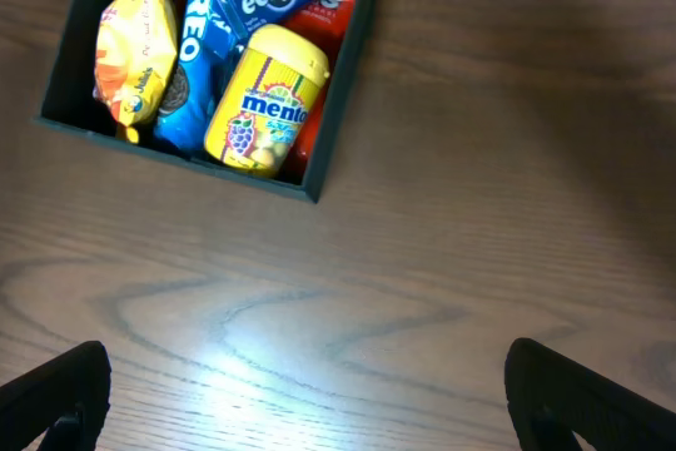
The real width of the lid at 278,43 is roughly 2 cm.
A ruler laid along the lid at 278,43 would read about 5 cm.
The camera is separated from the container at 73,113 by 30 cm.
